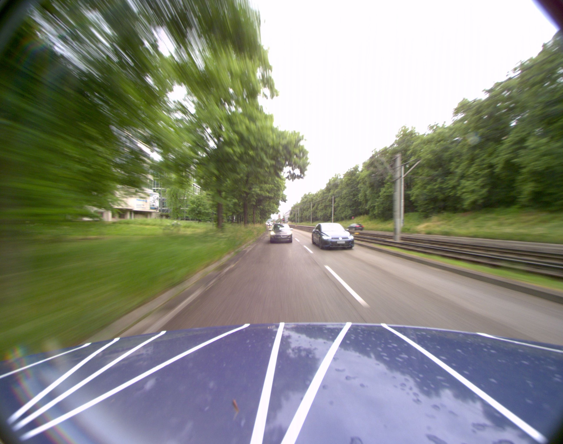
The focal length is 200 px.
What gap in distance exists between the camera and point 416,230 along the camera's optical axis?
2792cm

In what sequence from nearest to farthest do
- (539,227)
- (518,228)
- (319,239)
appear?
(319,239) < (539,227) < (518,228)

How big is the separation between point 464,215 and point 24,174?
35.8 m

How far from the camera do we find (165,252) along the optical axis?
6787mm

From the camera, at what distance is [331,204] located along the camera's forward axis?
7190 cm

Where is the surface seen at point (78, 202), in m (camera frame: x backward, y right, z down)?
(-4.25, -4.38, -0.46)

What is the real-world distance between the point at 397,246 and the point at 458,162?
23.5m

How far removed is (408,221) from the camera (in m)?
33.5

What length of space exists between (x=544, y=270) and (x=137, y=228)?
113 ft

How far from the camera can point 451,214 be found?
88.8 feet

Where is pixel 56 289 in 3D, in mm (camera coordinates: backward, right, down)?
(-2779, -3185, 917)

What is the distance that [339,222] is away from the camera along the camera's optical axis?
6072 cm

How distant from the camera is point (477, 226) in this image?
21.4m

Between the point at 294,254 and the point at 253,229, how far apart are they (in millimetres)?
8532

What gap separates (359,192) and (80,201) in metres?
60.6

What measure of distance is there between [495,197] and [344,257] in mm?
25633

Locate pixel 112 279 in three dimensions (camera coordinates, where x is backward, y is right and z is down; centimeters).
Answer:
(-345, -296, 96)

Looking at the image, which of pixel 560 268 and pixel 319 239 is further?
pixel 319 239

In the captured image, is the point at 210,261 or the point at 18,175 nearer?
the point at 18,175

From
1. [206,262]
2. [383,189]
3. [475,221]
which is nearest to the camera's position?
[206,262]

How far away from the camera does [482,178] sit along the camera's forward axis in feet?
74.2

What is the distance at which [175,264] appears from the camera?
4.88 metres

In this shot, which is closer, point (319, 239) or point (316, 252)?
point (316, 252)
